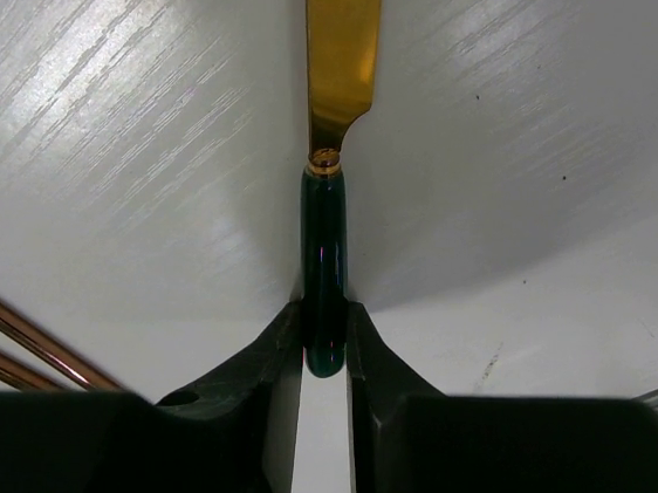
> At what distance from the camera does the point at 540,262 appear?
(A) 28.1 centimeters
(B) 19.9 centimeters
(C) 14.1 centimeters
(C) 14.1 centimeters
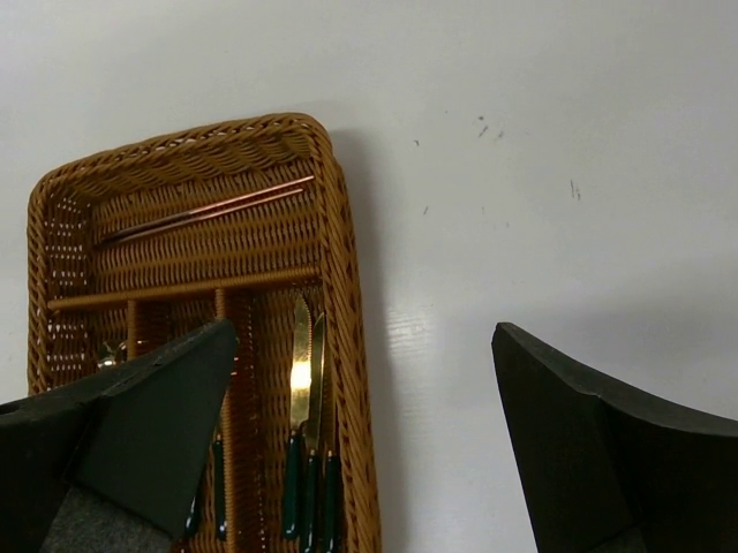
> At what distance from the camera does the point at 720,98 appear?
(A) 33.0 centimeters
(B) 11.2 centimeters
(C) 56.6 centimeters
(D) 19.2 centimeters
(A) 33.0 centimeters
